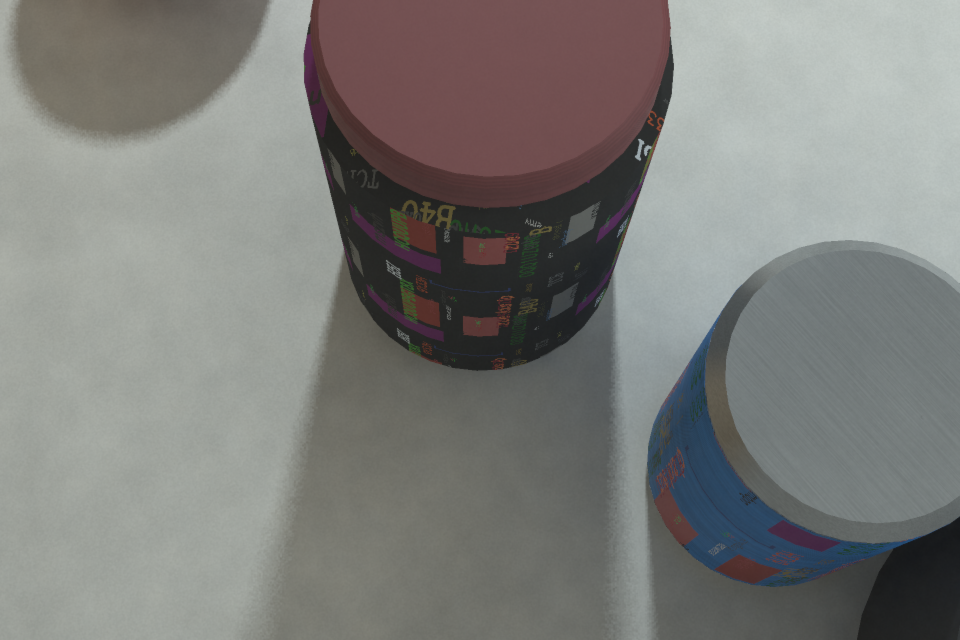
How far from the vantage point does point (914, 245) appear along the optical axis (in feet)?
1.441

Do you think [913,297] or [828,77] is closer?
[913,297]

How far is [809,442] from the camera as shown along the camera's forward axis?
0.307m

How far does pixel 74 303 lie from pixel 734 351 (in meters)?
0.224

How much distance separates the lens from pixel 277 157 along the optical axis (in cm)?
44.5

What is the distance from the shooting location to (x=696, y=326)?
43.0 centimetres

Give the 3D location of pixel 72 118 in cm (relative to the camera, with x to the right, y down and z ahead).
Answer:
(-13.7, -6.8, 44.8)

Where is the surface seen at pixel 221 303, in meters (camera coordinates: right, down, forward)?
(-0.084, -0.005, 0.430)

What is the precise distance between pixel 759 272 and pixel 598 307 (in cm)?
11.3

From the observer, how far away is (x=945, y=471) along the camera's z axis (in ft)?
1.003

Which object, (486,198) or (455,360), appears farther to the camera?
(455,360)

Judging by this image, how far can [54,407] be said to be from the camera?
0.419 metres

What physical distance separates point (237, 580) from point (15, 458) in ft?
0.263

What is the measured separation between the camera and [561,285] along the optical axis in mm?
353

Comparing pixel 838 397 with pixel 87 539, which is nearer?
pixel 838 397

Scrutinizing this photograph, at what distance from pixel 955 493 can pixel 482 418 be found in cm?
15.9

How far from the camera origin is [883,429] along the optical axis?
308 mm
